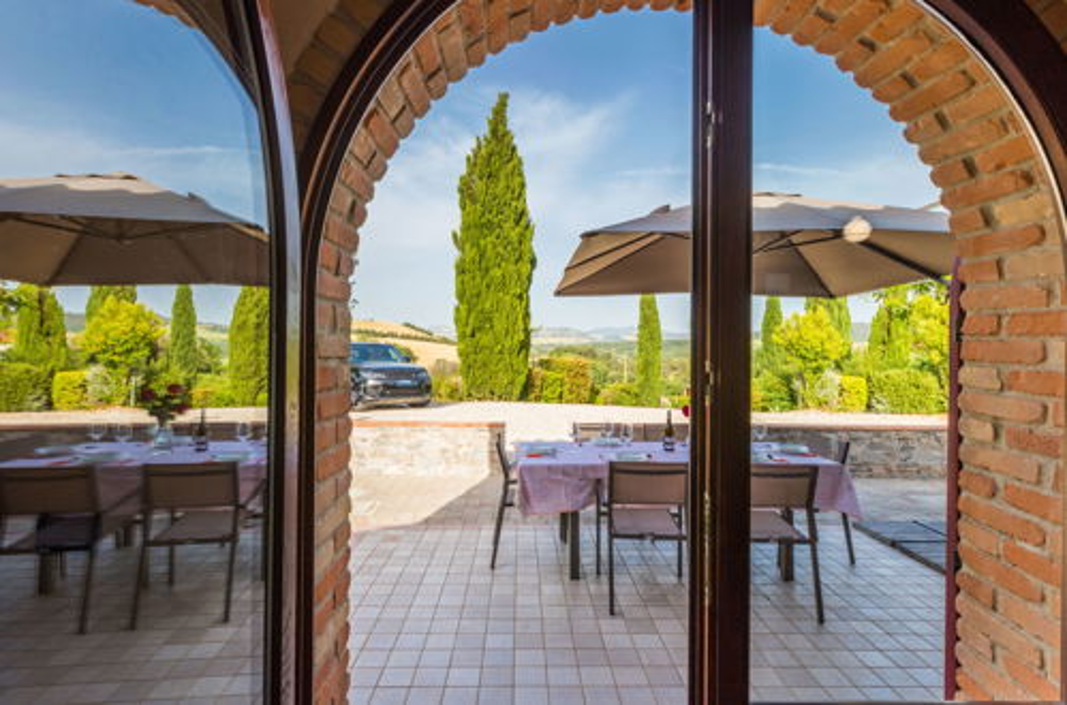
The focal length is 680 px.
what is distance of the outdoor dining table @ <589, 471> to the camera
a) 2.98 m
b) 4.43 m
b
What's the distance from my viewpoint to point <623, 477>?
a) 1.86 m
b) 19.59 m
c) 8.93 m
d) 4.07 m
d
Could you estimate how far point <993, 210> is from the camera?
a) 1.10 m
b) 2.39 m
b
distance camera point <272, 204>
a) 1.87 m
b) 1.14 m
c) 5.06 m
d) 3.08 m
a
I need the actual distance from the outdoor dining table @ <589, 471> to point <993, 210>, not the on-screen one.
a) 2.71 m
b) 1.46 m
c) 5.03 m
a
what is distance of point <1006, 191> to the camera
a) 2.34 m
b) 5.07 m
a
